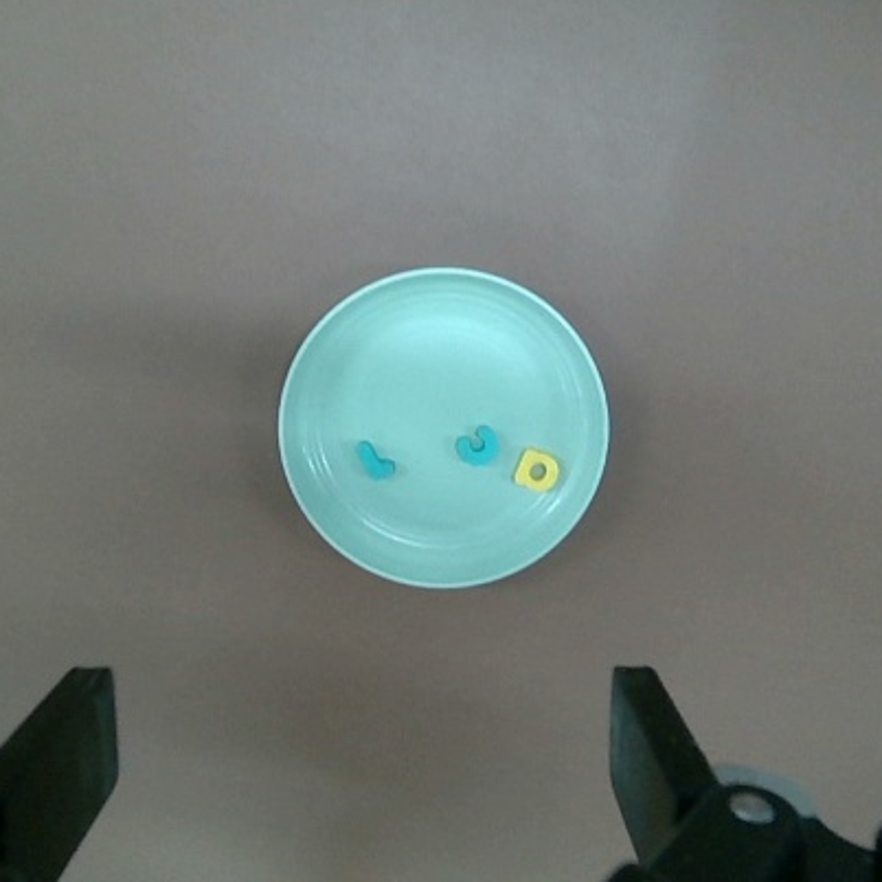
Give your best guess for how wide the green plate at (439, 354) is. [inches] approx. 7.8 in
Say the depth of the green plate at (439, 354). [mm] approx. 523 mm
